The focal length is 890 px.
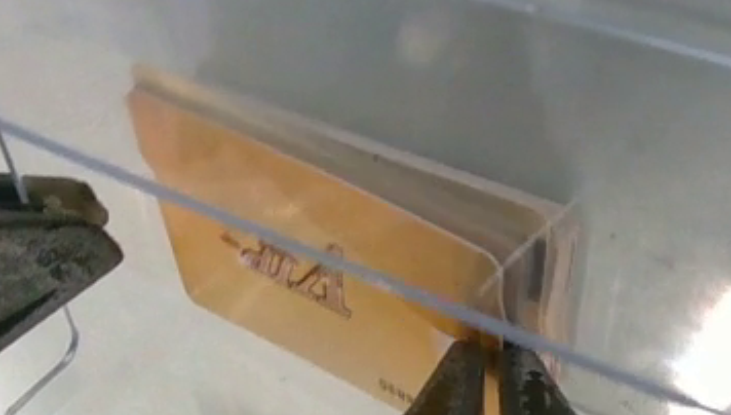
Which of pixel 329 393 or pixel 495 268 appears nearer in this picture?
pixel 495 268

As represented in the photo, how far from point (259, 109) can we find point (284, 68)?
12 mm

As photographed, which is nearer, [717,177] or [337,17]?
[717,177]

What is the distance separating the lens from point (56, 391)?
1.097 ft

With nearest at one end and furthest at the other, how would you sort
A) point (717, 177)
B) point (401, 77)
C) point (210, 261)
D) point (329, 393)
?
point (717, 177)
point (401, 77)
point (210, 261)
point (329, 393)

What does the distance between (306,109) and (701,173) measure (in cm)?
7.8

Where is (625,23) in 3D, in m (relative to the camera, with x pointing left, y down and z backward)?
(-0.039, -0.027, -0.128)

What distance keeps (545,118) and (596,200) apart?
0.67 inches

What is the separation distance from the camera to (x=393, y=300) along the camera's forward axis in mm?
156

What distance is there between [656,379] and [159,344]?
0.156m

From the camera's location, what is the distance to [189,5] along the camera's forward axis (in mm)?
179

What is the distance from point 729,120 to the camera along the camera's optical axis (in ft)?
0.416

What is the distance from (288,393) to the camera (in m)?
0.245

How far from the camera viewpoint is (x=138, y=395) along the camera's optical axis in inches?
11.69

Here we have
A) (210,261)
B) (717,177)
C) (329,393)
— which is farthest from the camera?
(329,393)

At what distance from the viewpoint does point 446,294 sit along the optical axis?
14.6 centimetres

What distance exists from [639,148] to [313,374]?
122 millimetres

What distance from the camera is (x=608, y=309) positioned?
162 mm

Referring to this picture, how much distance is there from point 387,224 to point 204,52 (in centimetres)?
5.8

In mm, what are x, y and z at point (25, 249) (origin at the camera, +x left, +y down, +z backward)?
(61, 8, -171)

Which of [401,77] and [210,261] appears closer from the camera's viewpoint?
[401,77]

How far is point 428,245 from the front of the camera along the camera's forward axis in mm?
148

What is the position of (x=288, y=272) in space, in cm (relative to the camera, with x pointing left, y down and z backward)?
(1.4, 1.3, -17.3)
